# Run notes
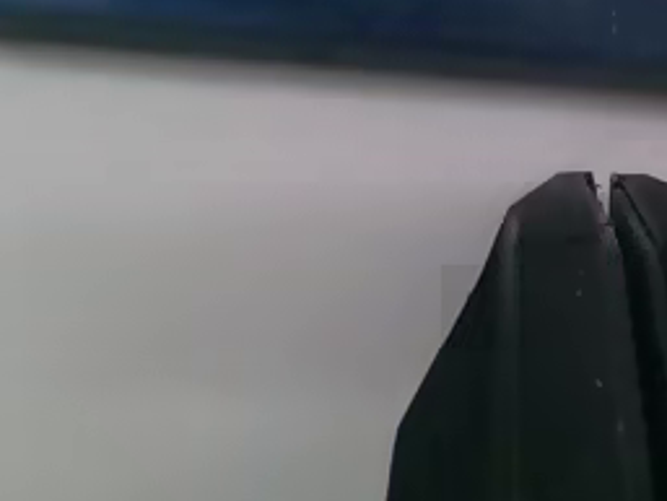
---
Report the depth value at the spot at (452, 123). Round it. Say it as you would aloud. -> Eleven centimetres.
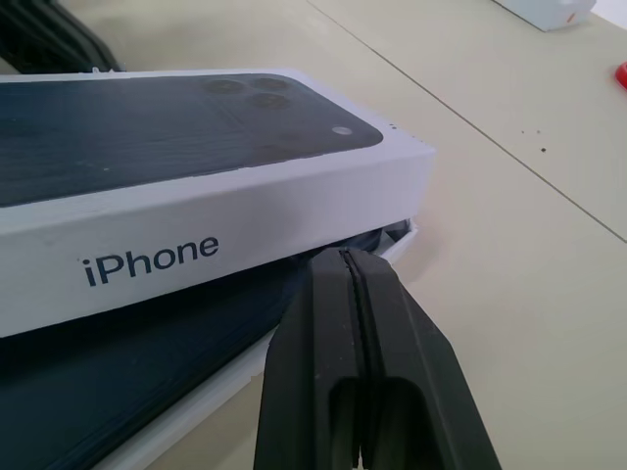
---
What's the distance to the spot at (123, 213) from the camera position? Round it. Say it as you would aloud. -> Nine centimetres.
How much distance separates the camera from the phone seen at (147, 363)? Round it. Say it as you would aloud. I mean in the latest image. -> Ten centimetres.
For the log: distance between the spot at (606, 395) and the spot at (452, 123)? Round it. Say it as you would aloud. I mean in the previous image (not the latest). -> Six centimetres.
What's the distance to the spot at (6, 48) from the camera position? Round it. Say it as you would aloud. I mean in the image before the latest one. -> Twelve centimetres.
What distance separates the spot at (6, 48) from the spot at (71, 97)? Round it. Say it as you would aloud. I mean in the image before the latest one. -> One centimetre.
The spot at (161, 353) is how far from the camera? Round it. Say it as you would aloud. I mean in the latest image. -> Ten centimetres.
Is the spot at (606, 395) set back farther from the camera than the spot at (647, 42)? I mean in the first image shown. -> No.
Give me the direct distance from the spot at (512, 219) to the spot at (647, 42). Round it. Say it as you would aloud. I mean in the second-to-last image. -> Five centimetres.
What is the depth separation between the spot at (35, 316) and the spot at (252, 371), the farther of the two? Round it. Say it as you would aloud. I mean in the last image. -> Two centimetres.
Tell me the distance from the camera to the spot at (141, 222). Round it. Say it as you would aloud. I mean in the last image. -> Nine centimetres.
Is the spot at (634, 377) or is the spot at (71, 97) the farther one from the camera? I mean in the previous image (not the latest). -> The spot at (71, 97).
